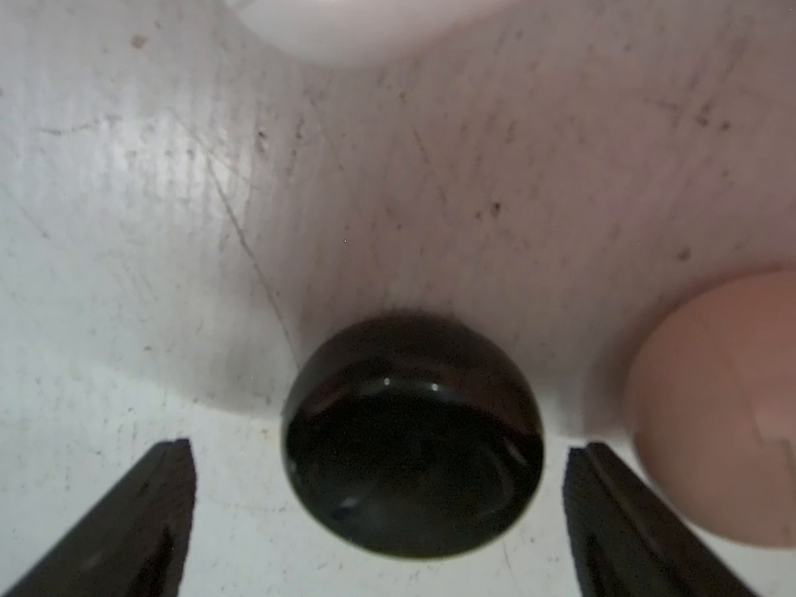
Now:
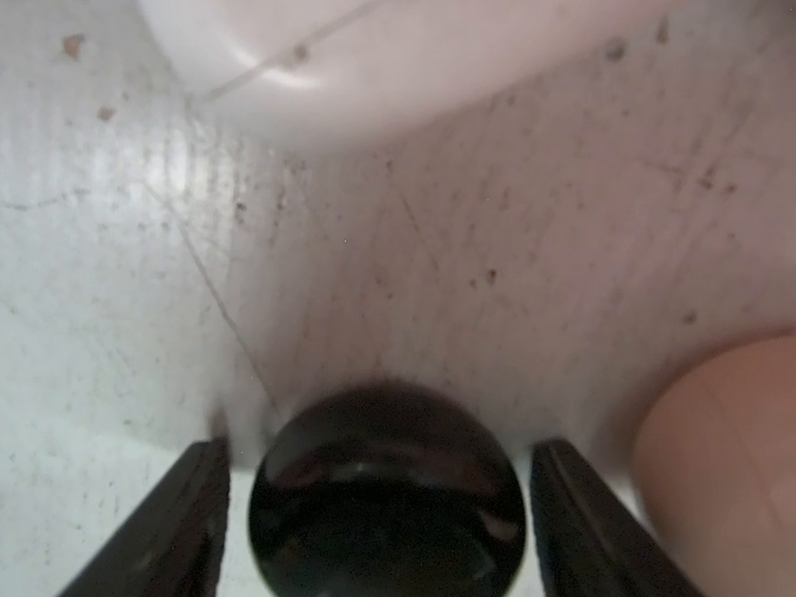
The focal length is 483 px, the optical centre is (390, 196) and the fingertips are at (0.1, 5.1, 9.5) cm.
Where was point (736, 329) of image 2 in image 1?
[727, 266]
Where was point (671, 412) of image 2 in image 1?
[664, 344]
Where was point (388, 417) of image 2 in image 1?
[412, 337]
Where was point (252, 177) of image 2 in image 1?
[272, 106]
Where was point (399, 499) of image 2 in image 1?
[424, 413]
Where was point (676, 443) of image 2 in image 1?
[668, 374]
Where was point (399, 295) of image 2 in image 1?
[407, 227]
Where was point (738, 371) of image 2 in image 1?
[729, 302]
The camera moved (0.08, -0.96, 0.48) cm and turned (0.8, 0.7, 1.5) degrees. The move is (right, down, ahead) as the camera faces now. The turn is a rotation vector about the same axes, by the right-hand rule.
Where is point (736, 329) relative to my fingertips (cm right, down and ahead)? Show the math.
In image 1: (727, 266)
Lens distortion: small
With the camera's turn undone = (727, 266) rotated by (-0.8, -0.7, -1.5) degrees = (721, 264)
Shift in y = 264 − 329 = -65 px
Pixels from centre = 264 − 196 = 68 px
Depth = (focal length × move down − pixels from centre × move ahead) ÷ shift = (483 × (-0.96) − 68 × 0.48) ÷ (-65) = (-463.68 − 32.64) ÷ (-65) = -496.32 ÷ (-65) = 7.6 cm
Right of the camera = (x − centre x) × depth ÷ focal length = (736 − 390) × 7.6 ÷ 483 = 5.4 cm
Down from the camera = (y − centre y) × depth ÷ focal length = (329 − 196) × 7.6 ÷ 483 = 2.1 cm
From the fingertips = (right, down, depth) − fingertips = (5.4, 2.1, 7.6) − (0.1, 5.1, 9.5) = (5.3, -3.0, -1.9) cm
Between the fingers? no
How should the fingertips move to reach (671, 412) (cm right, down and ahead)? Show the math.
In image 1: (664, 344)
Lens distortion: small
With the camera's turn undone = (664, 344) rotated by (-0.8, -0.7, -1.5) degrees = (661, 343)
Shift in y = 343 − 412 = -69 px
Pixels from centre = 343 − 196 = 147 px
Depth = (focal length × move down − pixels from centre × move ahead) ÷ shift = (483 × (-0.96) − 147 × 0.48) ÷ (-69) = (-463.68 − 70.56) ÷ (-69) = -534.24 ÷ (-69) = 7.7 cm
Right of the camera ≈ 4.5 cm
Down from the camera ≈ 3.2 cm
From the fingertips = (right, down, depth) − fingertips = (4.5, 3.2, 7.7) − (0.1, 5.1, 9.5) = (4.4, -1.9, -1.8) cm
Between the fingers? no
